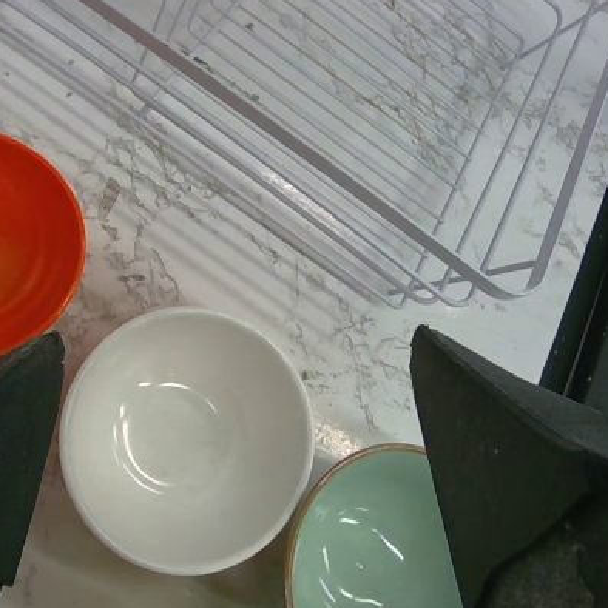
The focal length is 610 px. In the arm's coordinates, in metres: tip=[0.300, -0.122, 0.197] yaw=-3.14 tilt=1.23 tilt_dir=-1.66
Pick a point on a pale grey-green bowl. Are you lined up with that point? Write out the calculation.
Pale grey-green bowl: at (372, 576)
Going straight down, the gripper lands at: (153, 417)
Error right in the image ≈ 0.114 m
Error up in the image ≈ -0.077 m
Image right, in the arm's axes = (cos(yaw), sin(yaw)) = (cos(-3.14), sin(-3.14)) = (-1.000, -0.002)
Image up, in the arm's axes = (-sin(yaw), cos(yaw)) = (0.002, -1.000)
Move = error right * image right + error up * image up = 0.114 * (-1.000, -0.002) + (-0.077) * (0.002, -1.000) = (-0.114, 0.077) m
Target = tip + move = (0.300, -0.122) + (-0.114, 0.077) = (0.186, -0.045) m
Length of the move = sqrt((-0.114)^2 + 0.077^2) = 0.138 m
Lined up (within 0.02 m)? 0.138 >= 0.02, so no
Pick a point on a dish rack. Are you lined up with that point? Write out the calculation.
Dish rack: at (381, 71)
Going straight down, the gripper lands at: (153, 417)
Error right in the image ≈ 0.157 m
Error up in the image ≈ 0.255 m
Image right, in the arm's axes = (cos(yaw), sin(yaw)) = (cos(-3.14), sin(-3.14)) = (-1.000, -0.002)
Image up, in the arm's axes = (-sin(yaw), cos(yaw)) = (0.002, -1.000)
Move = error right * image right + error up * image up = 0.157 * (-1.000, -0.002) + 0.255 * (0.002, -1.000) = (-0.156, -0.255) m
Target = tip + move = (0.300, -0.122) + (-0.156, -0.255) = (0.144, -0.377) m
Length of the move = sqrt((-0.156)^2 + (-0.255)^2) = 0.299 m
Lined up (within 0.02 m)? 0.299 >= 0.02, so no
